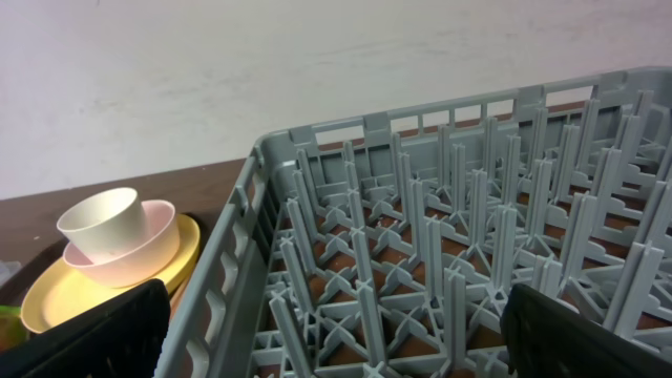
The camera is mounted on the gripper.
Relative to the round yellow plate at (64, 294), is the cup at (103, 224) up or down in the image? Answer in JSON.
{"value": "up"}
If the gripper travels 11 cm the way it's pointing, do its fingertips pass the point level with the cup at (103, 224)? Answer in JSON.
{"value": false}
From the camera's view, is the cup at (103, 224) positioned to the right of the gripper? Answer in JSON.
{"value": false}
Tell me which way the round yellow plate at (64, 294) should move sideways to be centred in the frame. Answer in JSON.
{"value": "right"}
